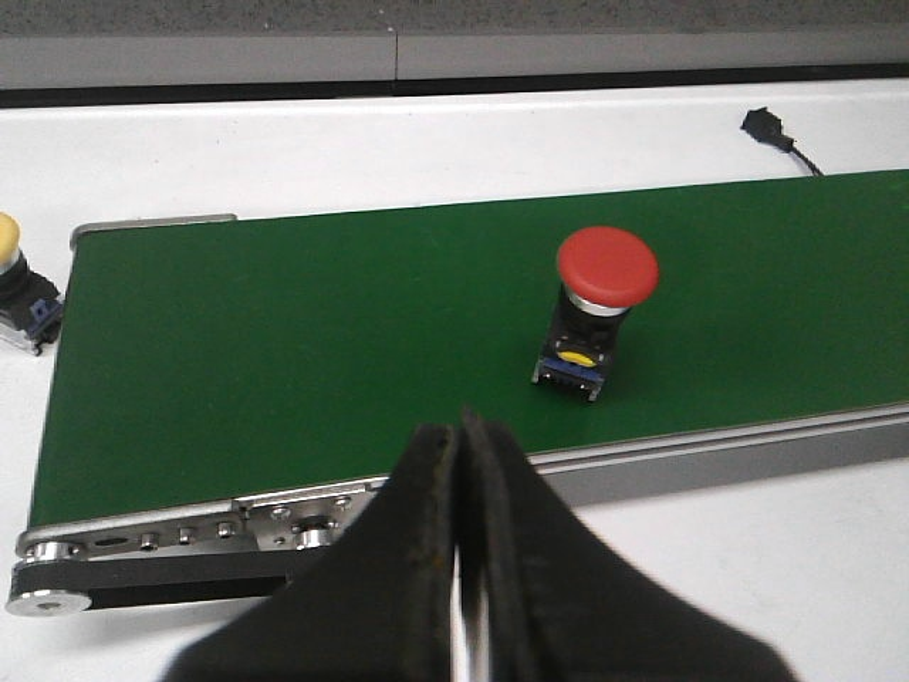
### Would the centre of the photo get closer to the yellow button near column 7, row 226 if the yellow button near column 7, row 226 were nudged slightly rightward?
A. no B. yes
B. yes

### Placing a thin print of this photo face up on a lightbox and looking down, which side would the red button near column 607, row 266 appear on: right or left?
A. right B. left
A. right

### Does moving the red button near column 607, row 266 a short way to the left in the image take it farther from the yellow button near column 7, row 226?
A. yes B. no
B. no

